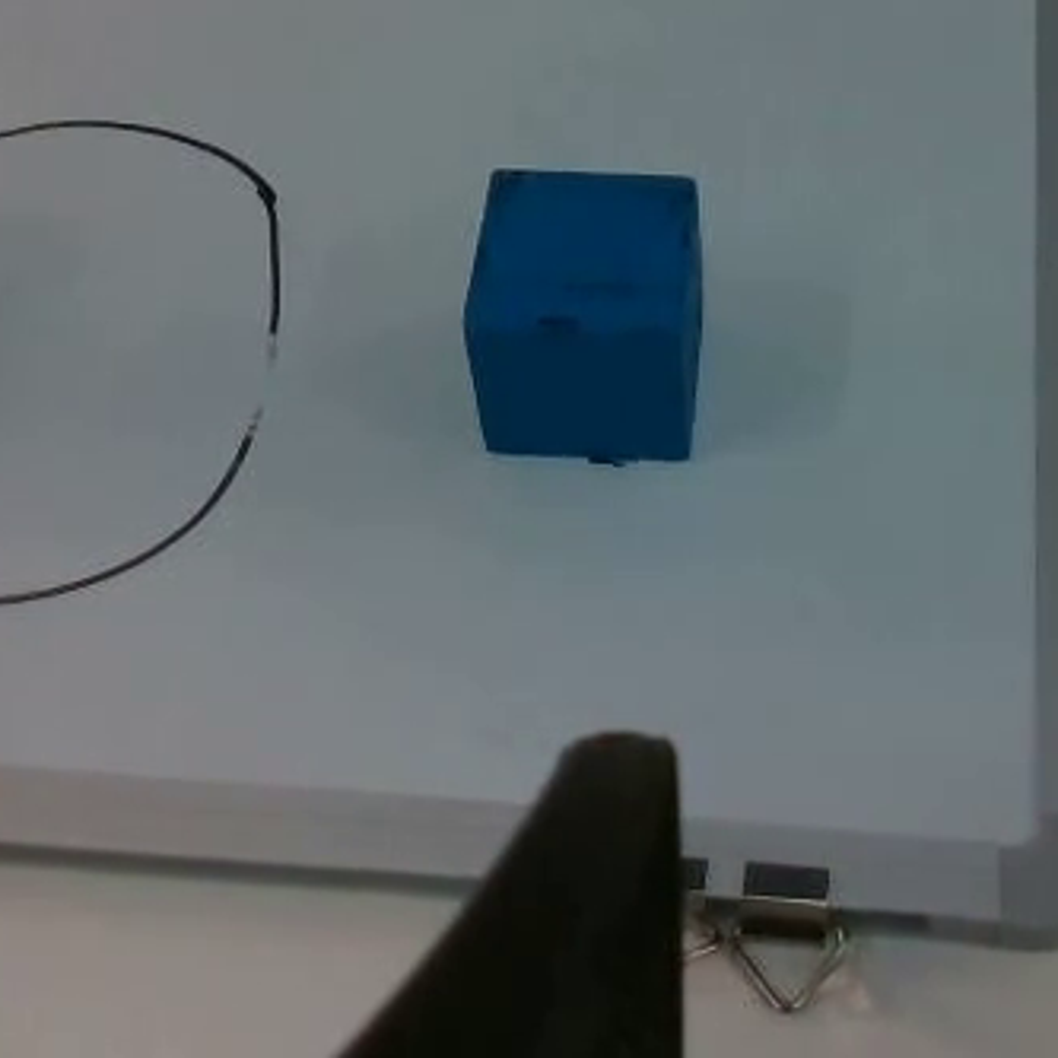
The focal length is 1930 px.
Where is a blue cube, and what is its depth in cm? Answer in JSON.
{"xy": [586, 316], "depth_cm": 42.6}
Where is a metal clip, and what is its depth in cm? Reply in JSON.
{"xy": [779, 929], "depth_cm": 39.7}
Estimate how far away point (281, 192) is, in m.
0.526
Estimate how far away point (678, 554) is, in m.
0.448
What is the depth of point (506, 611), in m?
0.439
